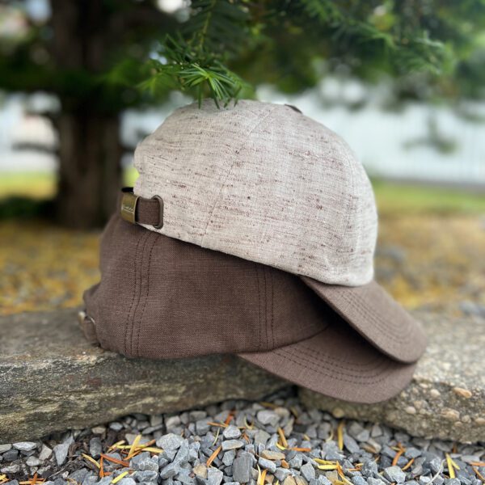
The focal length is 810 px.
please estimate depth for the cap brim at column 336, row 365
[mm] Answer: 609 millimetres or so.
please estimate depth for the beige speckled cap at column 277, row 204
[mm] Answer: 572 millimetres or so.
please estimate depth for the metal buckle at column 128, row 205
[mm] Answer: 607 millimetres or so.
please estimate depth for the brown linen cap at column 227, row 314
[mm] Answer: 587 millimetres or so.
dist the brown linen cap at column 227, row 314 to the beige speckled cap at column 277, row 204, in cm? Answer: roughly 8.8 centimetres
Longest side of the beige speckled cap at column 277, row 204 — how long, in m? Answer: I make the beige speckled cap at column 277, row 204 about 0.246 metres.
